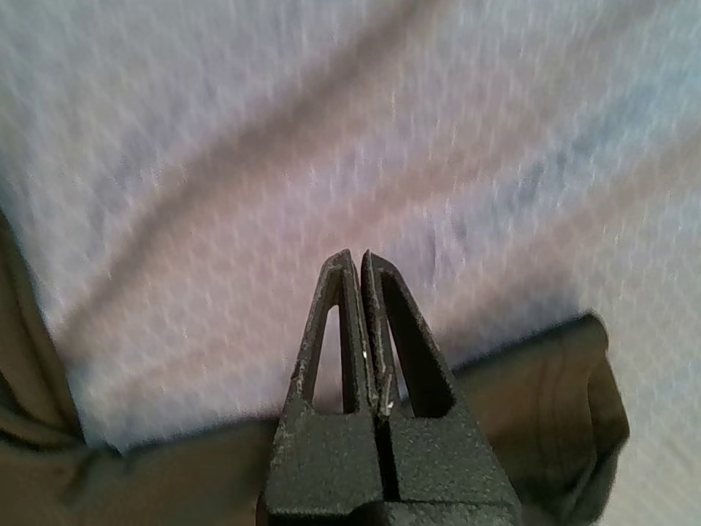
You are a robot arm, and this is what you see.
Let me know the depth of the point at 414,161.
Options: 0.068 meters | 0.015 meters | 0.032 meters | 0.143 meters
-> 0.143 meters
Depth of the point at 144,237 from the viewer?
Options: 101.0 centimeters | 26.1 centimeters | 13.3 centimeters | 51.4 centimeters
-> 13.3 centimeters
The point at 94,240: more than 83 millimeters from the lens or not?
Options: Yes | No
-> Yes
